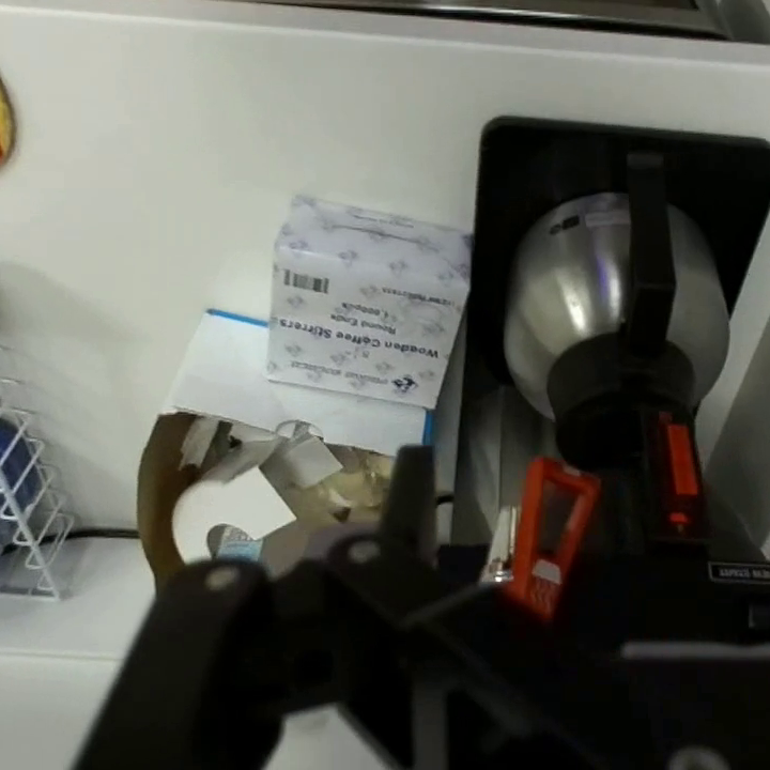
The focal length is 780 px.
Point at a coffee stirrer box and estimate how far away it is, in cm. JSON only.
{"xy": [369, 306], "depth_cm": 59.5}
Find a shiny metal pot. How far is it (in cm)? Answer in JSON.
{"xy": [609, 290], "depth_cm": 51.9}
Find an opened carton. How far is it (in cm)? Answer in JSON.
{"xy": [278, 503], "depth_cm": 71.9}
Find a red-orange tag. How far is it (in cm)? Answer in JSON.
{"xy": [553, 536], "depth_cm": 28.7}
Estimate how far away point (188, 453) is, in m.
0.794
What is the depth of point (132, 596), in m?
0.913
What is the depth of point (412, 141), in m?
0.571
